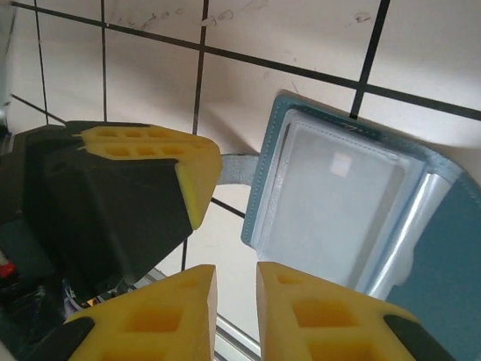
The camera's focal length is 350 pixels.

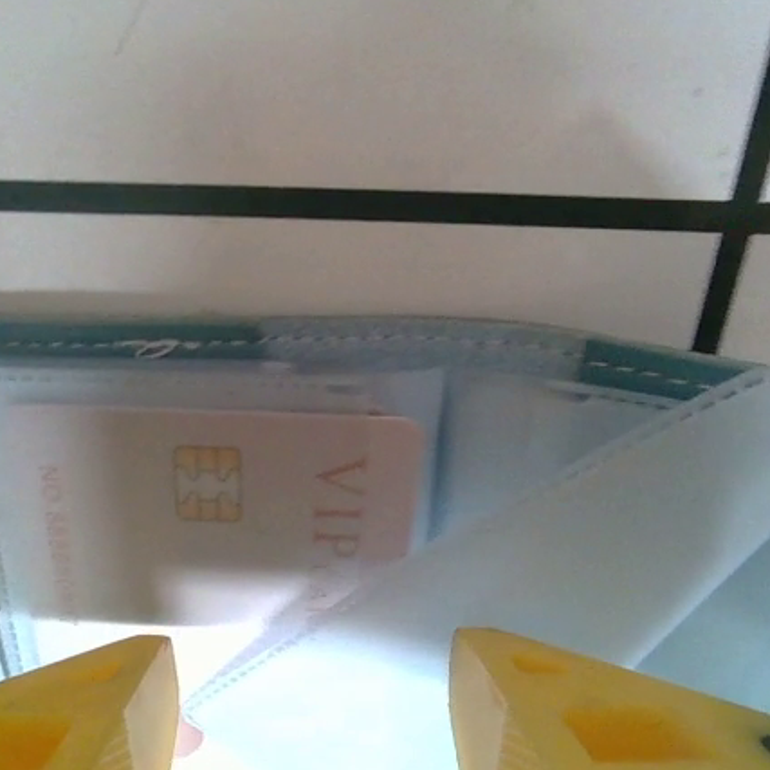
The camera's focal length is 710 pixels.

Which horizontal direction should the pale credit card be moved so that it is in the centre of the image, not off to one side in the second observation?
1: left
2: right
2
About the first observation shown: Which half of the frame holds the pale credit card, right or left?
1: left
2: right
2
